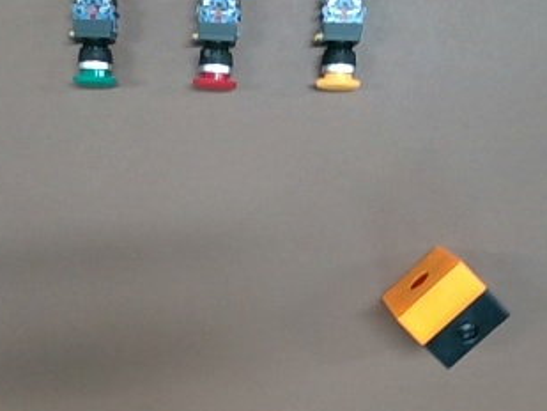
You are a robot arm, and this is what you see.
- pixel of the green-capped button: (94, 38)
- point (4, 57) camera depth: 61.5cm
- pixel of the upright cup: no upright cup visible
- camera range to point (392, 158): 63.8cm
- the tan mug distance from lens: no tan mug visible
